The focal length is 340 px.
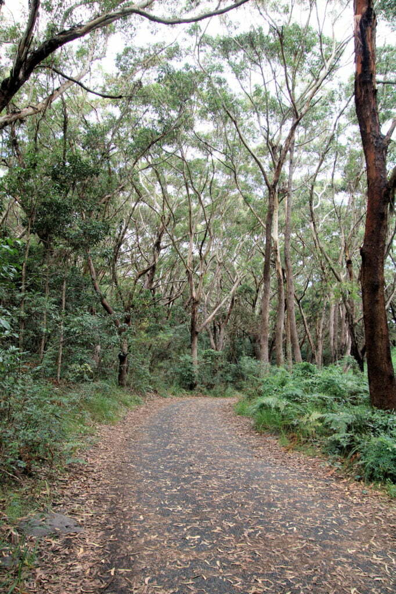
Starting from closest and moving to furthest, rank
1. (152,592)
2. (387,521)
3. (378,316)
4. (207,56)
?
(152,592), (387,521), (378,316), (207,56)

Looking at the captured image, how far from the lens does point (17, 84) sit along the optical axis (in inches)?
178

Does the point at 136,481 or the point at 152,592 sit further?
the point at 136,481

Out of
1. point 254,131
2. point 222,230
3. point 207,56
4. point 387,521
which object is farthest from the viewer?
point 222,230

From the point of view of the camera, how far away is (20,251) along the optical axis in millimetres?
9242

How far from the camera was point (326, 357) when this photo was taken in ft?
106

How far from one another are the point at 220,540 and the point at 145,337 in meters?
12.2

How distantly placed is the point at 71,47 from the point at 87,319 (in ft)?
28.4

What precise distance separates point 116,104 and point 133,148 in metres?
1.65

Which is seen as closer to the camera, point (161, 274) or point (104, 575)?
point (104, 575)

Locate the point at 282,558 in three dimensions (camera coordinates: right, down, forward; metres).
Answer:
(0.74, 2.30, 3.02)

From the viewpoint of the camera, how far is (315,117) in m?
15.3

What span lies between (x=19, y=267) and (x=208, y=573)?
3.50m

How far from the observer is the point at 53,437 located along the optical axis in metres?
5.27

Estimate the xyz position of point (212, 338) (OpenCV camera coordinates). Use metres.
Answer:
(1.02, 2.98, 24.69)

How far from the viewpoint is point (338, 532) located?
348cm

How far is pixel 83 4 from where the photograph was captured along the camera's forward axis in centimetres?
802

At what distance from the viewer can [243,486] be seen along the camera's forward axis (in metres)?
4.63

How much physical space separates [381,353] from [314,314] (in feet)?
73.5

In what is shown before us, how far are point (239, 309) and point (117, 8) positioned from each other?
2135 cm

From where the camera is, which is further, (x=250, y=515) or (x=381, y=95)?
(x=381, y=95)

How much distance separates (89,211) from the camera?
34.8 feet

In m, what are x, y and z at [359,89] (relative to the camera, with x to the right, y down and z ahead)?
(2.90, -3.72, 6.15)
